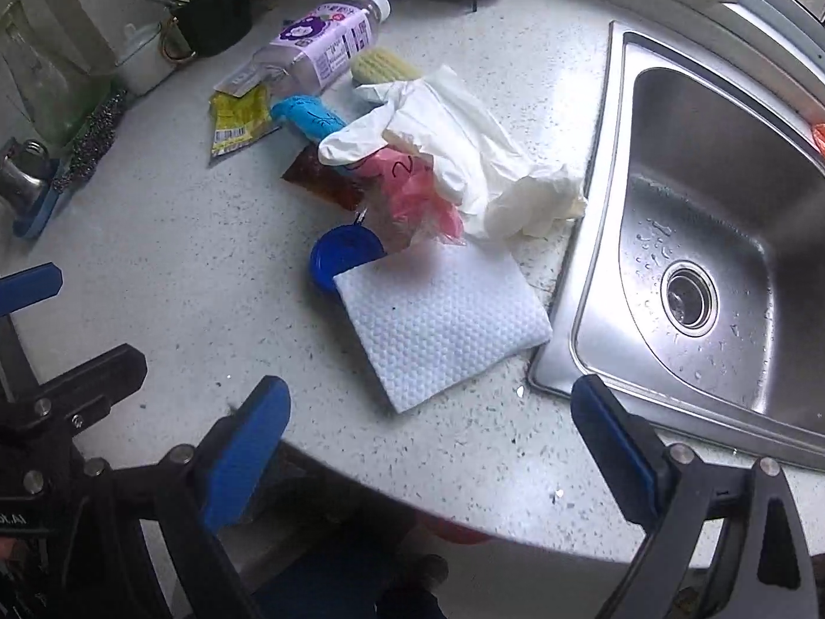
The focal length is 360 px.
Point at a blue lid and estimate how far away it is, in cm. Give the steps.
Position in the image: (344, 252)
Edge pixels: (311, 278), (371, 231)
Size in the image = sqrt((371 - 311)**2 + (278 - 231)**2) = 76 px
Real size ~ 4.4 cm
Depth = focal length * real size / size in the image = 360 * 4.4 / 76 = 20.8 cm
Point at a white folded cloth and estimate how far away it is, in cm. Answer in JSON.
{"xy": [440, 322], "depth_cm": 18.7}
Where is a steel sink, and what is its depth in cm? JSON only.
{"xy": [723, 258], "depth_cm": 40.1}
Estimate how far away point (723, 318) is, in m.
0.377
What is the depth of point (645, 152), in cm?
40.1
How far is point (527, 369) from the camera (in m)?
0.192
